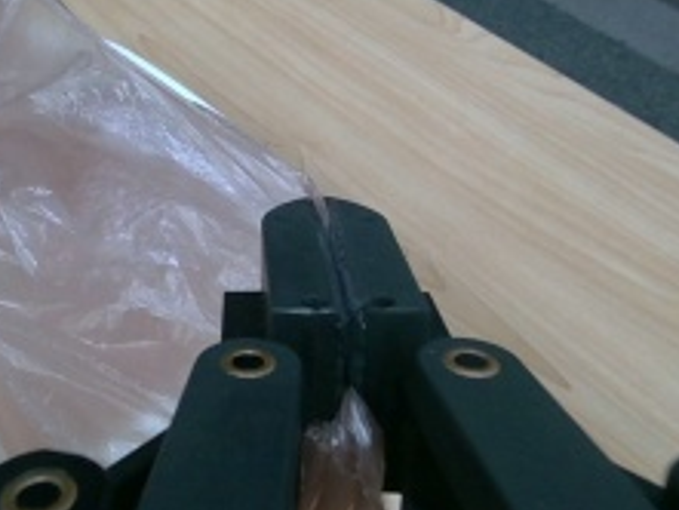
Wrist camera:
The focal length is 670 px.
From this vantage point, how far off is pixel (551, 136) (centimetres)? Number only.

41.8

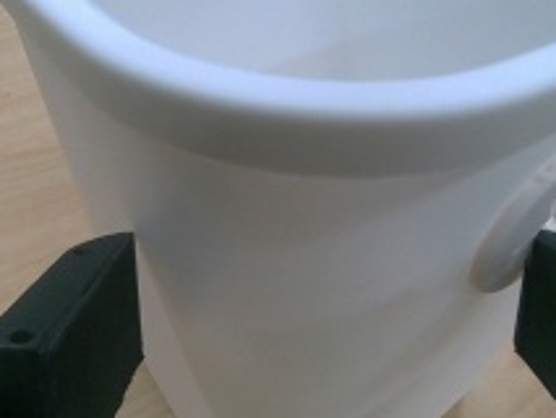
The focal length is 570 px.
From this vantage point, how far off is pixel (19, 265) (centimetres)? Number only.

23.4

